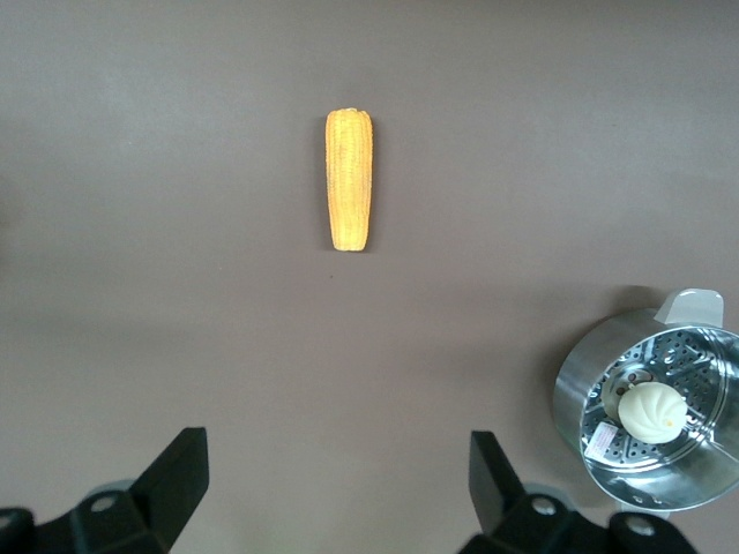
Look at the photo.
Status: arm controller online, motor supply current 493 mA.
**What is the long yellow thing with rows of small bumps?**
It is a corn cob.

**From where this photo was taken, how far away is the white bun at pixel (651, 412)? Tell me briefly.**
Roughly 0.550 m from the viewpoint.

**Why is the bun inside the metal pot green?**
The bun in the pot is white, not green.

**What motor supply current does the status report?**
493 mA

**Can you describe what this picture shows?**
A yellow corn cob lies on a plain grey surface, with a metal steamer pot holding a white bun at the lower right and two black gripper fingers at the bottom edge.

